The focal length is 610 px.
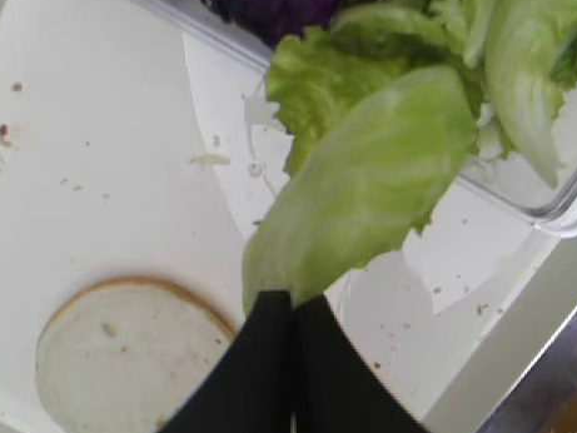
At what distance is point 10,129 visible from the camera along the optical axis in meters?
0.251

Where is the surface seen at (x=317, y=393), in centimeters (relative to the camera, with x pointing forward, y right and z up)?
(8.3, 0.4, -2.3)

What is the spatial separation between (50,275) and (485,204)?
0.186m

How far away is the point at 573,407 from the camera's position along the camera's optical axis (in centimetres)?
22.1

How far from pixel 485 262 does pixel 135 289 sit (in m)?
0.142

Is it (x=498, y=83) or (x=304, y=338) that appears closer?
(x=304, y=338)

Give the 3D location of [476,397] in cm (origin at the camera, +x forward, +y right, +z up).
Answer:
(25.2, 7.6, -7.2)

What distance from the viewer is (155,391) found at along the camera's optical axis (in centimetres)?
26.8

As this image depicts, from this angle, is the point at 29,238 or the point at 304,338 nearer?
the point at 304,338

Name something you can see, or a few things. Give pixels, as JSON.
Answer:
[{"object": "lettuce leaf", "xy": [359, 184]}]

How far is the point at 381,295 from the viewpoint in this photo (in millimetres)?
256

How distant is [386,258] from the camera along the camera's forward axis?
25.1 cm

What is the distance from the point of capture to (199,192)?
0.251m

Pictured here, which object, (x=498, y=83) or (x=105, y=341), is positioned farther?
(x=105, y=341)

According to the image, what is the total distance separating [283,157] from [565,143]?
0.106 m

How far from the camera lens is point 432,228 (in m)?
0.244

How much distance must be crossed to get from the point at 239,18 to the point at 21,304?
16.7cm

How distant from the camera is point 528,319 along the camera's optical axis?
0.242 metres
